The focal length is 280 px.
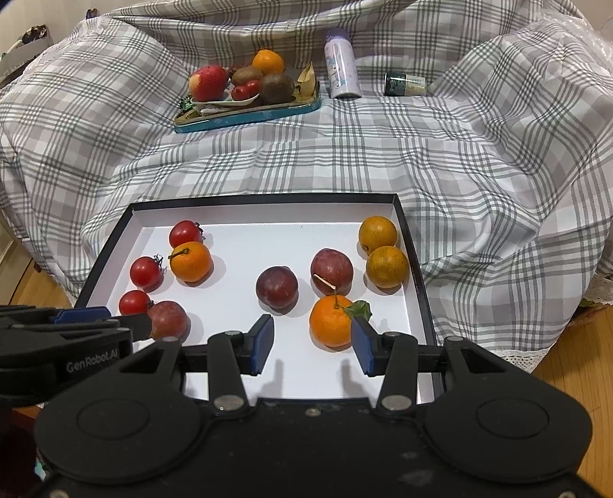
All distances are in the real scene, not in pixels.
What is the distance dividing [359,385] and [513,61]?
0.541 meters

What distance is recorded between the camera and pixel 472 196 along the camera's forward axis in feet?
1.092

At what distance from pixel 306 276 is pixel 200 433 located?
243 mm

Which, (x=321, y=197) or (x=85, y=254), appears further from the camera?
(x=85, y=254)

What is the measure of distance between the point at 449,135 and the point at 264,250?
1.238 ft

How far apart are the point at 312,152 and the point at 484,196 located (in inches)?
10.07

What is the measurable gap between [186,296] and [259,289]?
0.294 ft

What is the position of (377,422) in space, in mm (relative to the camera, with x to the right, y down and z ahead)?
(13, 36, 51)

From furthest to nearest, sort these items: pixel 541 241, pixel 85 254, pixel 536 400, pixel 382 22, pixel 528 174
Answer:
pixel 382 22, pixel 85 254, pixel 528 174, pixel 541 241, pixel 536 400

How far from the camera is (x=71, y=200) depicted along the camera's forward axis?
38.8cm

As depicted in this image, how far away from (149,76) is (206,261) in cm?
55.8

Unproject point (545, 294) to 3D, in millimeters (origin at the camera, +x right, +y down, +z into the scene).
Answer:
(264, 49, 249)

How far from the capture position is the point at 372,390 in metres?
0.213

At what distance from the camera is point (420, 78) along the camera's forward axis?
1.762 feet

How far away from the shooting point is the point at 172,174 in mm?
401

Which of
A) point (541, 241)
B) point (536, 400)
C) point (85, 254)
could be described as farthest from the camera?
point (85, 254)

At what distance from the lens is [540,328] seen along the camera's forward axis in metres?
0.252

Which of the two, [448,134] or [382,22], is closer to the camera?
[448,134]

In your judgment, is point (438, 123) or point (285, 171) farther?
point (438, 123)

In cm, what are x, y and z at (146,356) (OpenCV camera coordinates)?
(-5.1, 3.2, 7.1)

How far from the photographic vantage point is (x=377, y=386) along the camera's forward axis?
0.215 meters

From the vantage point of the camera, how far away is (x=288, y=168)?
395mm

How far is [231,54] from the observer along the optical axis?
57.4cm
